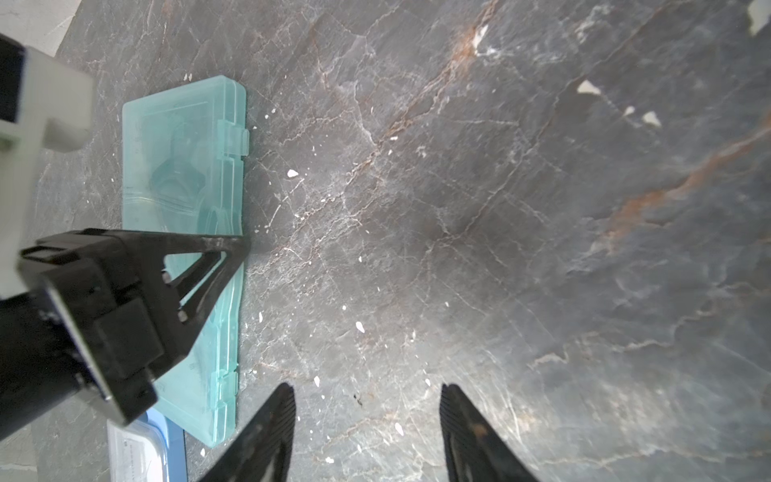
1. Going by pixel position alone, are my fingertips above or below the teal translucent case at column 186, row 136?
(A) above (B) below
B
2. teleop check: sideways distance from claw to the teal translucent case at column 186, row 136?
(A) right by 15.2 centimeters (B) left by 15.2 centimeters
B
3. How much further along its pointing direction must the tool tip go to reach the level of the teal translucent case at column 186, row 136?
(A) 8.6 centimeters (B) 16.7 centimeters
B
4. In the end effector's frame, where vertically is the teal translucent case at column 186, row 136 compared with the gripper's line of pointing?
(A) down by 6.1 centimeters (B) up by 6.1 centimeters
B
